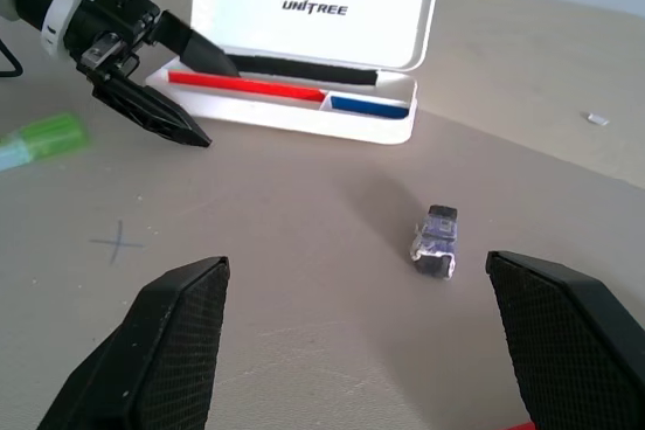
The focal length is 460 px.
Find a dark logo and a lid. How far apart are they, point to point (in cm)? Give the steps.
Dark logo: pixel (289, 6), depth ≈ 37.2 cm
Lid: pixel (338, 9), depth ≈ 36.7 cm
Difference in the image plane ≈ 4.0 cm
Depth difference = 37.2 - 36.7 = 0.5 cm
Total distance = sqrt(difference in the image plane^2 + depth difference^2) = sqrt(4.0^2 + 0.5^2) = 4.0 cm
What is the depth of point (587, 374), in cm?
6.8
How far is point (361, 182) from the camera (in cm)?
29.6
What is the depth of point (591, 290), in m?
0.073
